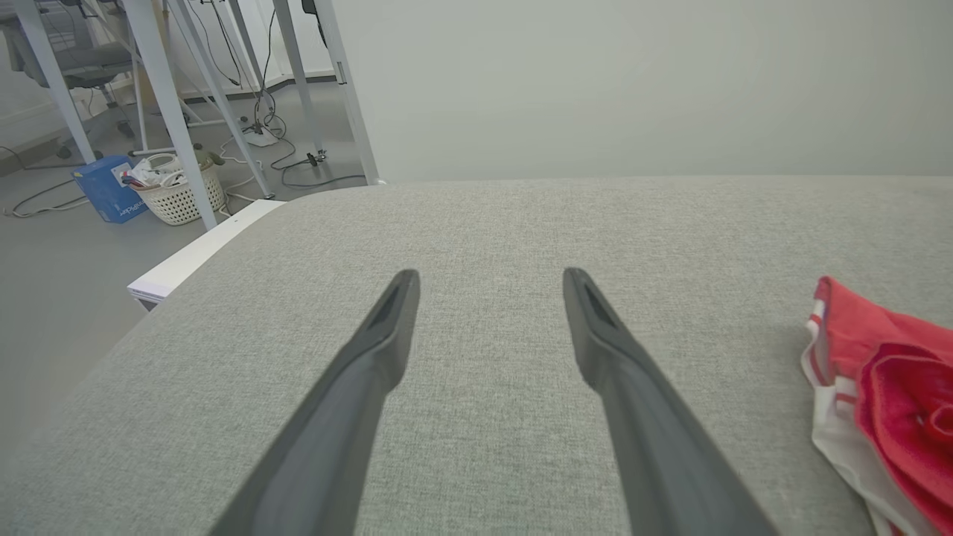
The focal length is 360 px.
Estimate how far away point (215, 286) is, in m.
0.31
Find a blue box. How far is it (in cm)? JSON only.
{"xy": [117, 202], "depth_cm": 126.2}
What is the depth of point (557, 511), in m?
0.15
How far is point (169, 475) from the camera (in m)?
0.18
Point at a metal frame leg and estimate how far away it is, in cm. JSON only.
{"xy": [147, 24], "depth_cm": 74.5}
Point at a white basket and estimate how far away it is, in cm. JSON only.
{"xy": [170, 202], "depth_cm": 116.9}
